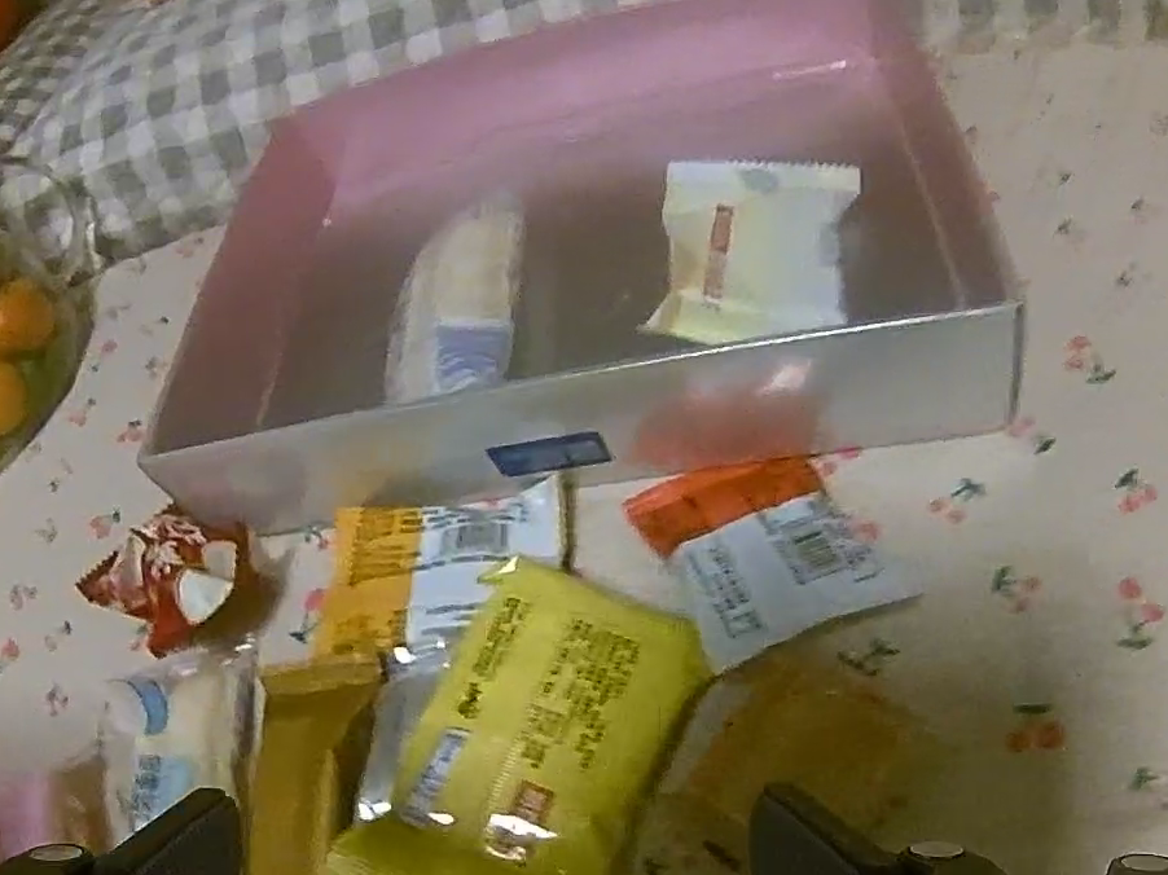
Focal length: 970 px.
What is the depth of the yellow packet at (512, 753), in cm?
21.5
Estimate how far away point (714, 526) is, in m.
0.233
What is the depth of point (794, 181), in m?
0.281
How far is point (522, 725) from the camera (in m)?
0.207
